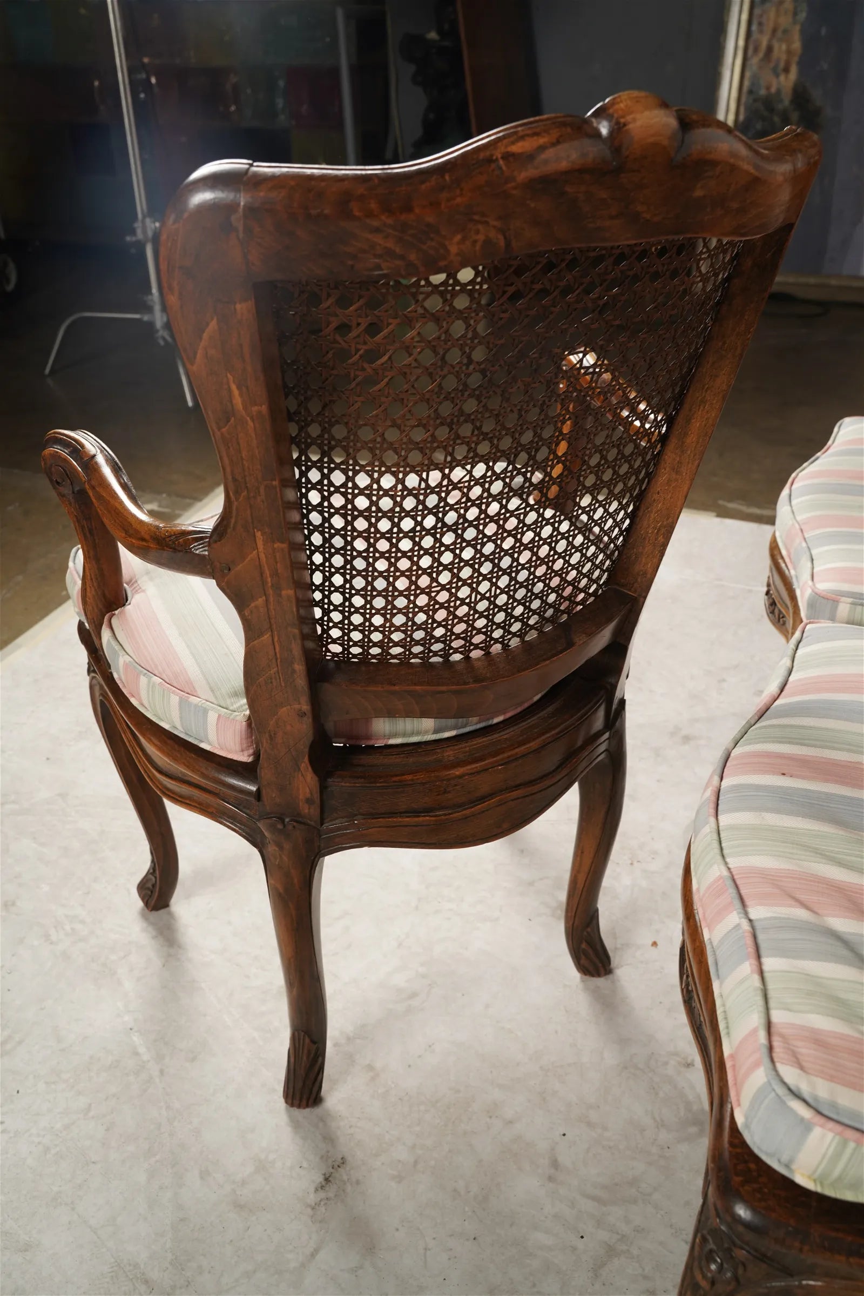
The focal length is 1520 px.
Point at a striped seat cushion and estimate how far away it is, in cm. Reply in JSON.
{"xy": [206, 665], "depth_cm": 159.1}
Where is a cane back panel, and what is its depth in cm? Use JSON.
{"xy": [483, 437], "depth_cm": 130.5}
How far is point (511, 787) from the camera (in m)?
1.613
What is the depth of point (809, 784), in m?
1.439
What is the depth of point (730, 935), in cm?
130.7
